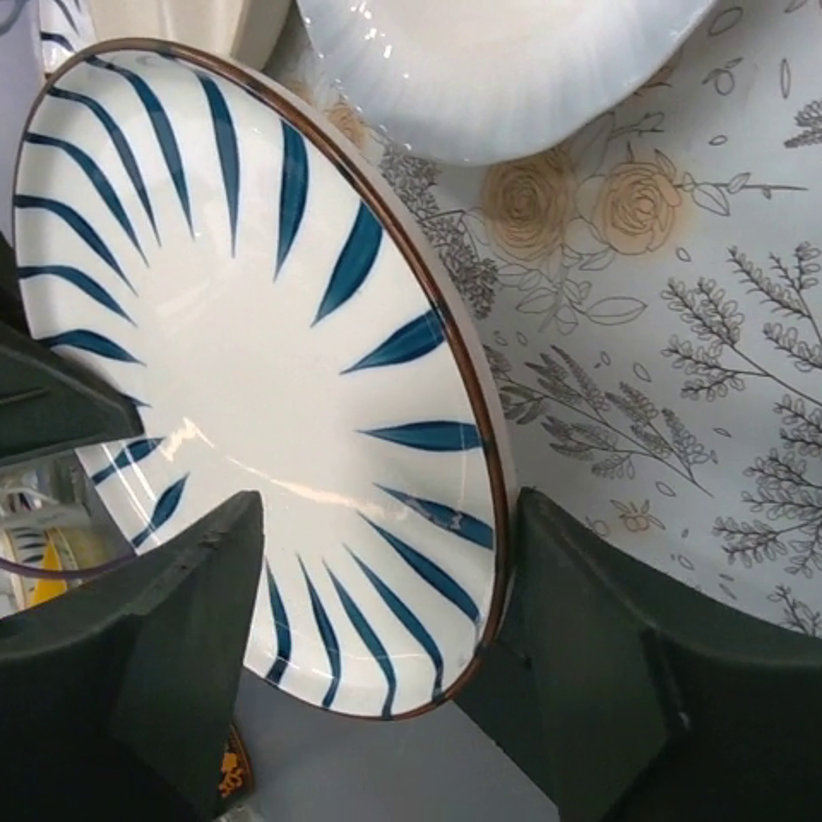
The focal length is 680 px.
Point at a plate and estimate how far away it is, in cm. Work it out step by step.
Pixel: (213, 252)
Endpoints: (75, 56), (454, 688)
Size in pixels = sqrt((454 - 75)^2 + (688 - 56)^2) = 737 px
True size ≈ 18.2 cm
Depth = focal length * true size / size in pixels = 680 * 18.2 / 737 = 16.8 cm
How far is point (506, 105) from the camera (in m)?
0.177
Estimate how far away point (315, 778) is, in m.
0.488
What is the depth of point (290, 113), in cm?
12.8
